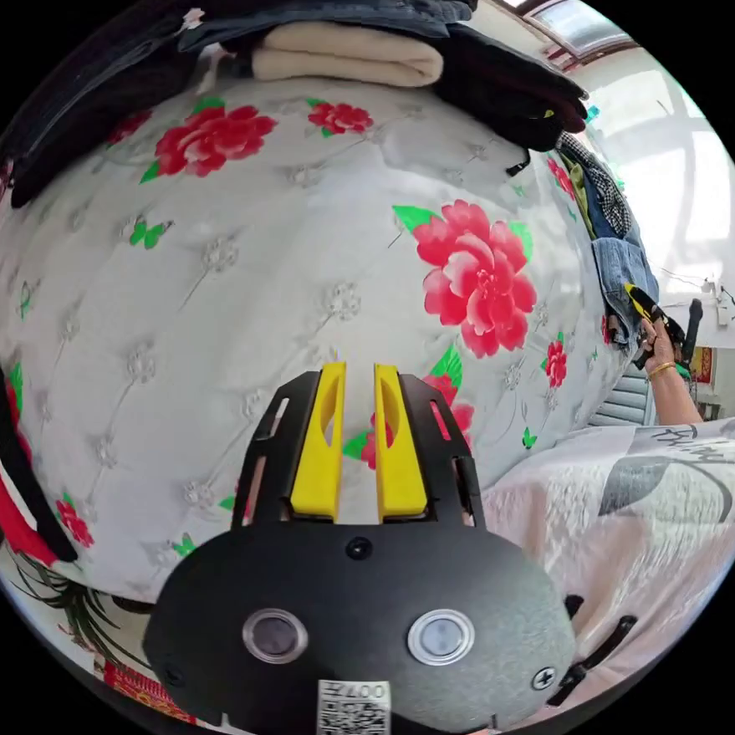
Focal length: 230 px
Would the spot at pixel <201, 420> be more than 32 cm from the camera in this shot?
No.
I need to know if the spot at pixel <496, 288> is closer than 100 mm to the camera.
No.
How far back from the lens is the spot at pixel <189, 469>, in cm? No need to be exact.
The depth is 16 cm.
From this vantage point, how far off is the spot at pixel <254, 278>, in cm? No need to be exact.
Maybe 17 cm.
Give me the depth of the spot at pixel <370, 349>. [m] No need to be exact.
I'd say 0.21 m.
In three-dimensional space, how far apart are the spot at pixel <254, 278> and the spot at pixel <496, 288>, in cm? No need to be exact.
About 26 cm.
